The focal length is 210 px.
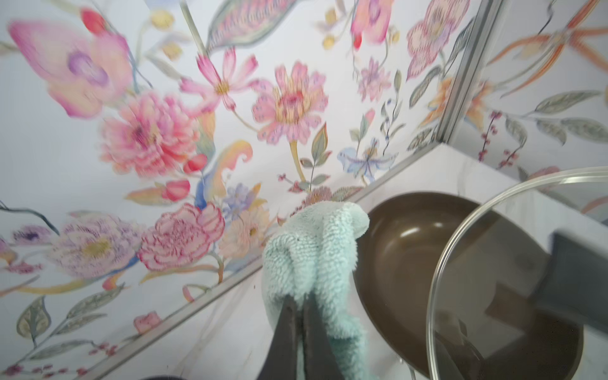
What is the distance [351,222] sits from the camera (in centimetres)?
10.6

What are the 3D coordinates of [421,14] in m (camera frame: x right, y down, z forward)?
(0.230, -0.305, 0.405)

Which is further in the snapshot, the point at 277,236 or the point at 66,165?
the point at 66,165

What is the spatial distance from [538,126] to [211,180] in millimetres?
727

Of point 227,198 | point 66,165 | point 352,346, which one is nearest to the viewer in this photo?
point 352,346

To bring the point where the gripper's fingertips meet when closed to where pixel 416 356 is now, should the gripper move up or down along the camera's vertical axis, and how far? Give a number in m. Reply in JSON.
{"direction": "down", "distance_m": 0.174}

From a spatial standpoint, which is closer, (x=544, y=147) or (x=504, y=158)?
(x=544, y=147)

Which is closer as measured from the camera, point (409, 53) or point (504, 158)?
point (409, 53)

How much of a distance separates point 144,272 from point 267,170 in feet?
0.930

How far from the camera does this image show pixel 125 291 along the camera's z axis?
38.8 cm

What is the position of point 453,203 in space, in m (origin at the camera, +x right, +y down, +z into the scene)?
(0.304, 0.034, 0.424)

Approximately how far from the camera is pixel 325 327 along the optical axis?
8.5 centimetres

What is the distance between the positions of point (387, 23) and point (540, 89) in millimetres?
385

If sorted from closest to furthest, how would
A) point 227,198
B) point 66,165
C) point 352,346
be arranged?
point 352,346, point 66,165, point 227,198

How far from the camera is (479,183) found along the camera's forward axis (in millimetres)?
546

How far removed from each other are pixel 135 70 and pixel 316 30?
9.71 inches

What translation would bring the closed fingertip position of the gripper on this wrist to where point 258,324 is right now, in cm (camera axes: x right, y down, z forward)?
(-8.4, 20.7, 32.6)

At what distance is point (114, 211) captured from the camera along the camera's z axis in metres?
0.307

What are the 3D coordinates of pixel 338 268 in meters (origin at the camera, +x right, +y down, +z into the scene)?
(0.016, 0.033, 0.092)

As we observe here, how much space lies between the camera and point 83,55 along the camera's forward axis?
0.213 metres

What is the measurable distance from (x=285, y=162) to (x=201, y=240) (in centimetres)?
22.0

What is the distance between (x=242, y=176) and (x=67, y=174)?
0.222 m

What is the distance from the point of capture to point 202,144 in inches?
12.82

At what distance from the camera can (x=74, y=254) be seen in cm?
30.9

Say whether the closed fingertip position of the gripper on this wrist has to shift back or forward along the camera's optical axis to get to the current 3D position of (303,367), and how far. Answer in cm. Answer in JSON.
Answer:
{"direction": "back", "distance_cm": 2.7}

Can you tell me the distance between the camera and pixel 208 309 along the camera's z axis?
1.491ft

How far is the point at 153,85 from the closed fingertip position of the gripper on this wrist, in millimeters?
288
